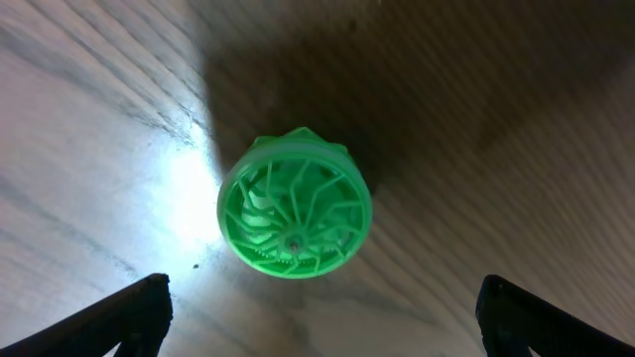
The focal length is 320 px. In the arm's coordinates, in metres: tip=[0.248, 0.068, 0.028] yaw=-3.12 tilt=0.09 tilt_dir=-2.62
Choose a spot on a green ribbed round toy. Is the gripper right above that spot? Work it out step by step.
Green ribbed round toy: at (296, 204)
Going straight down, the gripper lands at: (313, 257)
Offset right in the picture ≈ -0.006 m
Offset up in the picture ≈ 0.021 m
Picture right, in the arm's axes = (cos(yaw), sin(yaw)) = (cos(-3.12), sin(-3.12)) = (-1.000, -0.022)
Picture up, in the arm's axes = (-sin(yaw), cos(yaw)) = (0.022, -1.000)
Move = offset right · picture right + offset up · picture up = -0.006 · (-1.000, -0.022) + 0.021 · (0.022, -1.000) = (0.006, -0.021) m
Target = tip + move = (0.248, 0.068) + (0.006, -0.021) = (0.254, 0.047) m
Length of the move = √(0.006² + (-0.021)²) = 0.022 m
Lined up (within 0.02 m)? 0.022 ≥ 0.02, so no
